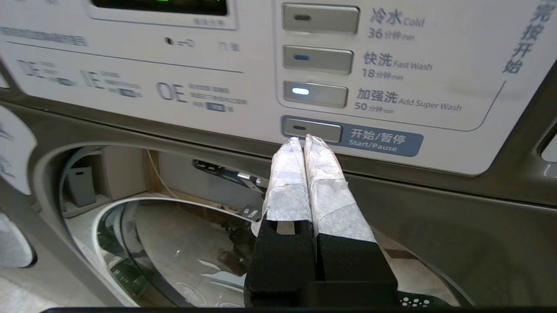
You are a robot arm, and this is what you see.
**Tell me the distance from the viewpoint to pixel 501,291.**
Roughly 19.7 cm.

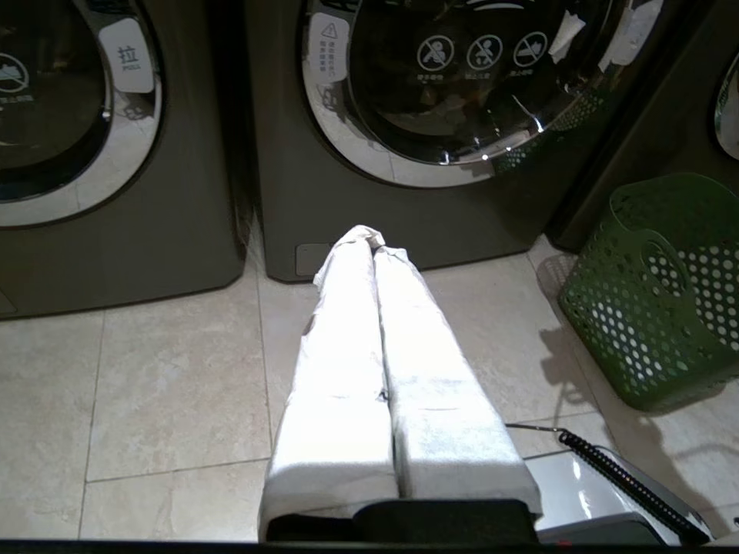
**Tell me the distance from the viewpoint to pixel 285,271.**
Roughly 112.6 cm.

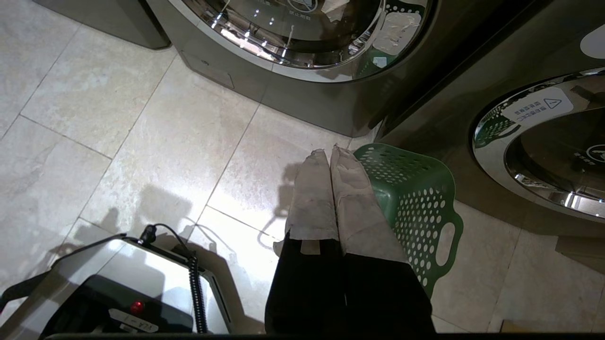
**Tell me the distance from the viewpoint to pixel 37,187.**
Roughly 95.9 cm.

